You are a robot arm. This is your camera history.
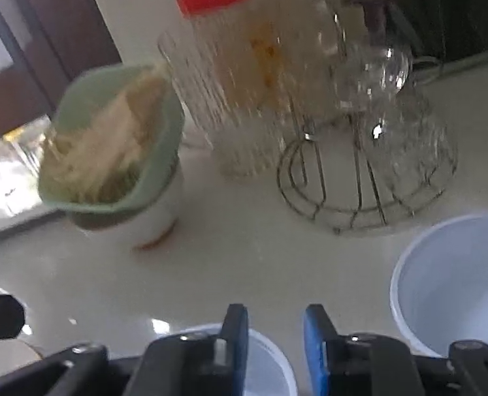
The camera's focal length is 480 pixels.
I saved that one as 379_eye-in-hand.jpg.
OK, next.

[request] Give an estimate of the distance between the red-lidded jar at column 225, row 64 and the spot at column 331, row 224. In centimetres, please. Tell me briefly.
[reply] 18.2 cm
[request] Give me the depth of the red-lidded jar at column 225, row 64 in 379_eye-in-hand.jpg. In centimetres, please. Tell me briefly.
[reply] Close to 44.9 cm.
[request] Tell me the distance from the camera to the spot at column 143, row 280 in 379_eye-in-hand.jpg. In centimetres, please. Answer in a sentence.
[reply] The camera is 44.0 cm from the spot at column 143, row 280 in 379_eye-in-hand.jpg.
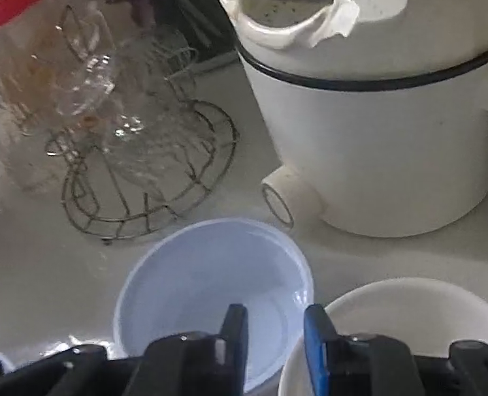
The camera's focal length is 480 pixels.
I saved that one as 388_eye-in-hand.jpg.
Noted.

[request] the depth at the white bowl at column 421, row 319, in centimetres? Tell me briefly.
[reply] About 24.1 cm from the camera.
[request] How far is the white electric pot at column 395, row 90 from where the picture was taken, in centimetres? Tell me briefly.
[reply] 21.4 cm.
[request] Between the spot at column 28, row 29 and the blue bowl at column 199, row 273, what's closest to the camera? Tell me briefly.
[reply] Looks like the blue bowl at column 199, row 273.
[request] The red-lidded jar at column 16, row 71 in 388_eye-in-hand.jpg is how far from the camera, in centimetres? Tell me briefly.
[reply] Roughly 41.3 cm from the viewpoint.
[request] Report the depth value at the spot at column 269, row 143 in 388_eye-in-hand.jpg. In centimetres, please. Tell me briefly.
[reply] Close to 41.0 cm.
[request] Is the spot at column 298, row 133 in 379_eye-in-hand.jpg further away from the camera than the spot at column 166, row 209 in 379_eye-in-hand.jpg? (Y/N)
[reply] Y
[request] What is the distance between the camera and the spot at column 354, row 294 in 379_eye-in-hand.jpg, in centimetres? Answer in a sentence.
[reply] Its depth is about 35.6 cm.
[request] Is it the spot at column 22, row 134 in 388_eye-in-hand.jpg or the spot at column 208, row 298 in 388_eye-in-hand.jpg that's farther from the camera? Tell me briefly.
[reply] Farther: the spot at column 22, row 134 in 388_eye-in-hand.jpg
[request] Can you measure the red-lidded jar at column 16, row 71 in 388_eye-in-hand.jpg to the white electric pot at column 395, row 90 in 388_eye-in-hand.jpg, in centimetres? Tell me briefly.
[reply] About 35.6 cm.
